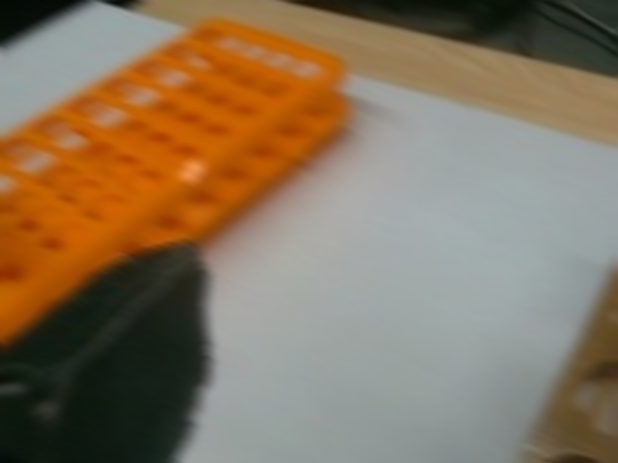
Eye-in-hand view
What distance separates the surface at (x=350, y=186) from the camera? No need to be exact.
365 mm from the camera.
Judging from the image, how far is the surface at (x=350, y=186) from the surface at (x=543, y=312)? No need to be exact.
They're about 137 mm apart.
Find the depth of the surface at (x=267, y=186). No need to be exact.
That's 381 mm.
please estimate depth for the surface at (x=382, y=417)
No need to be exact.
Its depth is about 258 mm.
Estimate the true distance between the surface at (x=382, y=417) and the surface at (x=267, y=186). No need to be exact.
Around 168 mm.
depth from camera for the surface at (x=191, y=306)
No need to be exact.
85 mm, roughly.
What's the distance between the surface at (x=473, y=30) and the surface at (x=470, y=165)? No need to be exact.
It comes to 1392 mm.
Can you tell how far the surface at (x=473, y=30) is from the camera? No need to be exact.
Maybe 1615 mm.
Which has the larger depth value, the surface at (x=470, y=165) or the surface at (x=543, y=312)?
the surface at (x=470, y=165)
